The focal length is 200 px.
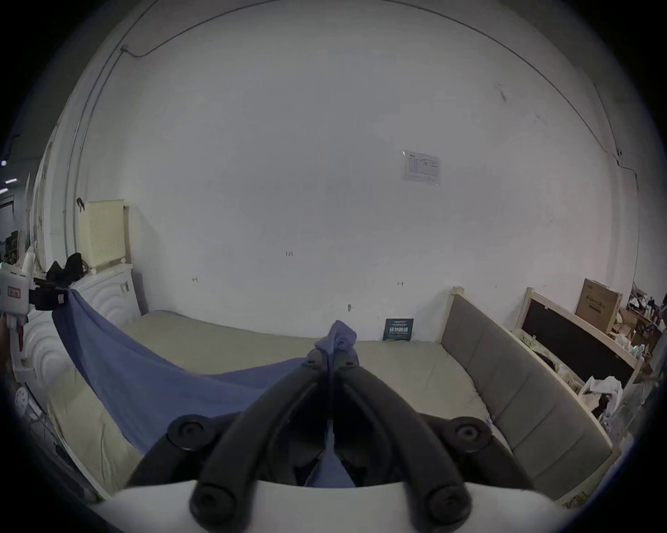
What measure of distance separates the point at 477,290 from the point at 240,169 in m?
1.581

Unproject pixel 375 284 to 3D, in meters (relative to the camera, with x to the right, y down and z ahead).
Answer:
(0.224, 0.096, 1.043)

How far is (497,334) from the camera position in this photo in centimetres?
58.2

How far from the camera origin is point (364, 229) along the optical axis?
0.978m

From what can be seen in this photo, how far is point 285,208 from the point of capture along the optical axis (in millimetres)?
962

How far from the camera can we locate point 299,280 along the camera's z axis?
104.6 cm

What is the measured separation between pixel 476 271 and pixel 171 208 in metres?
1.975

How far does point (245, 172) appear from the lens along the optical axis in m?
0.917

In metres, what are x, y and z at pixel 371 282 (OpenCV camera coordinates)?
(0.201, 0.084, 1.041)

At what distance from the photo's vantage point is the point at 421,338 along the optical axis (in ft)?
3.658

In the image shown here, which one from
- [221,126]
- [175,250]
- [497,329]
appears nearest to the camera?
[497,329]

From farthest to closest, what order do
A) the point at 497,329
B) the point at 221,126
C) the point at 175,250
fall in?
the point at 175,250
the point at 221,126
the point at 497,329

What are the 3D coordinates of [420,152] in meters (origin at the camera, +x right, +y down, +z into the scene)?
(0.461, -0.604, 0.867)

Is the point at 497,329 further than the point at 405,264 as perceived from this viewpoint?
No

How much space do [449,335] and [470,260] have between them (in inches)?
18.11

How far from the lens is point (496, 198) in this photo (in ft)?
2.955

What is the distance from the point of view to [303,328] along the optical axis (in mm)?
1108

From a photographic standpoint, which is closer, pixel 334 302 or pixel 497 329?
pixel 497 329

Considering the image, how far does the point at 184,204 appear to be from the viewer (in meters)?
0.955

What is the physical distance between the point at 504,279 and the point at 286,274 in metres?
1.418

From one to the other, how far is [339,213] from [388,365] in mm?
790

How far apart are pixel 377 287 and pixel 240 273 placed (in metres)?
0.768
